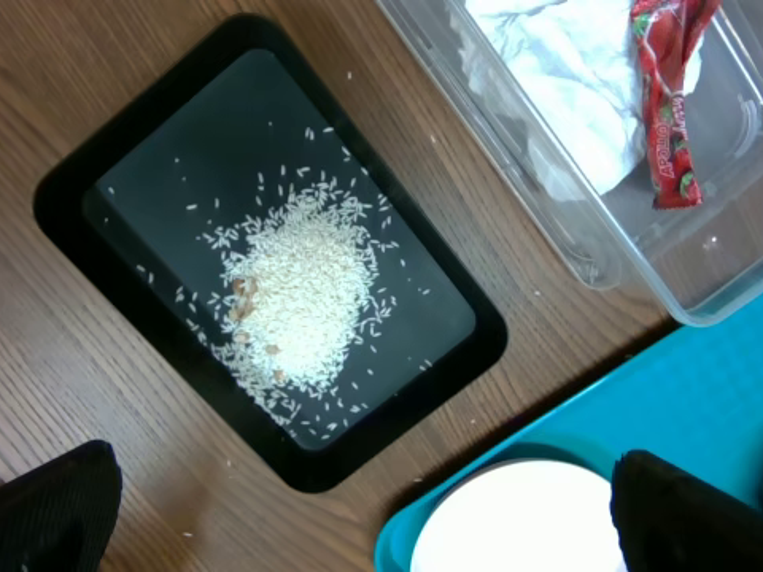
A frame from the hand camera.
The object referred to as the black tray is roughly 0.30 m long.
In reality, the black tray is 0.21 m wide.
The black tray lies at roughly 0.34 m from the camera.
